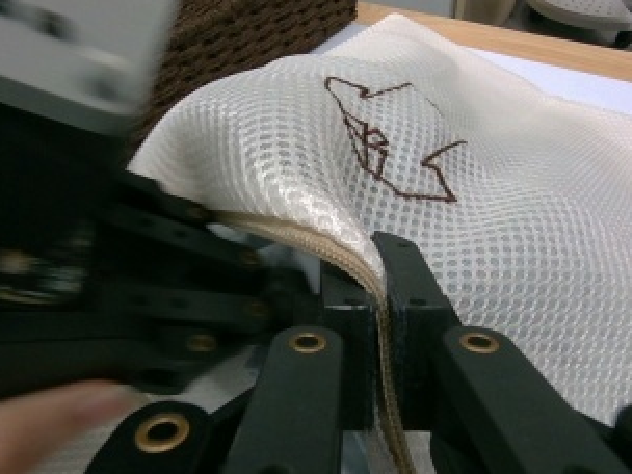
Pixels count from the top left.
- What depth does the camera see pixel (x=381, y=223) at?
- 14.2 cm
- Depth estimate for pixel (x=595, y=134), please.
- 26.4 cm
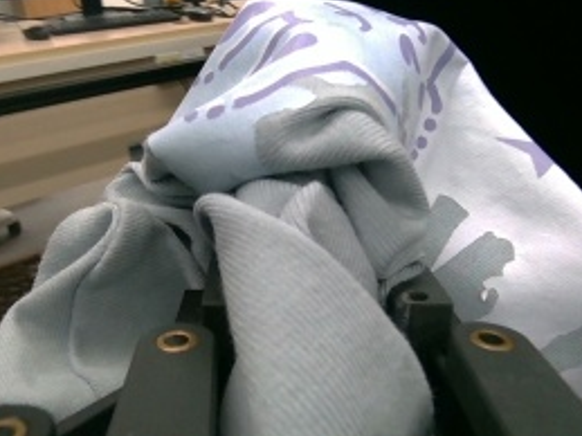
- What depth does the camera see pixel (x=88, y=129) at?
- 146.2 cm
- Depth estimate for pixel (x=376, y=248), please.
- 9.0 cm
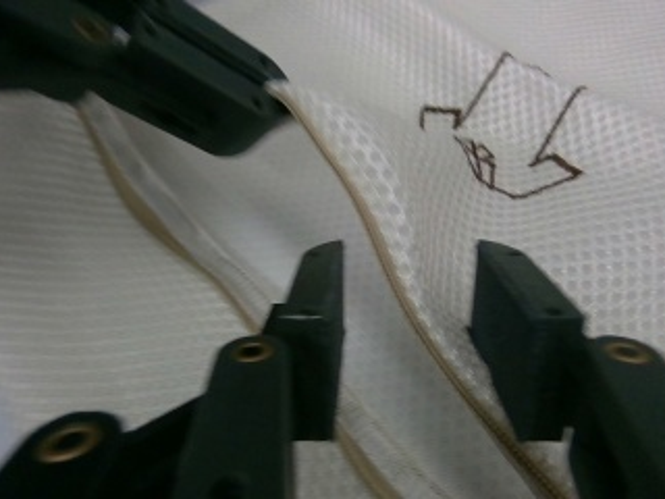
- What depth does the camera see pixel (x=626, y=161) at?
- 12.9 cm
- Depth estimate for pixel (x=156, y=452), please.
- 6.2 cm
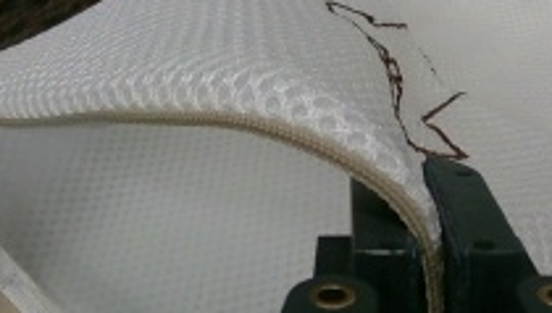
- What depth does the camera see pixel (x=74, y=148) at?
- 20.8 cm
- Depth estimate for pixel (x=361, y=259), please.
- 7.8 cm
